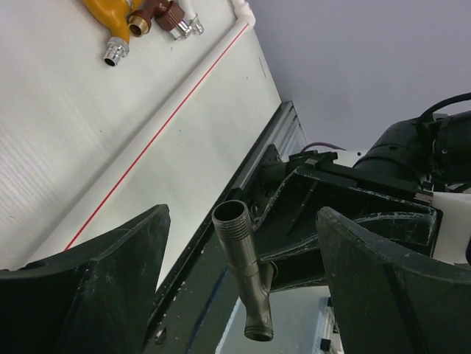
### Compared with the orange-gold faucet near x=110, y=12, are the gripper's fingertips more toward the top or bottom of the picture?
Bottom.

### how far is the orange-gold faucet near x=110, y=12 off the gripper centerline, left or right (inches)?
Left: 5.7 inches.

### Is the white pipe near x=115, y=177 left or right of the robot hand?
Left.

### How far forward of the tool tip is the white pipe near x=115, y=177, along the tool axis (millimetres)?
106 millimetres.

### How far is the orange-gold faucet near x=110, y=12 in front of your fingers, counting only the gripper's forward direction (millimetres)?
257 millimetres.

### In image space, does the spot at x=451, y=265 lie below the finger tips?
Yes.

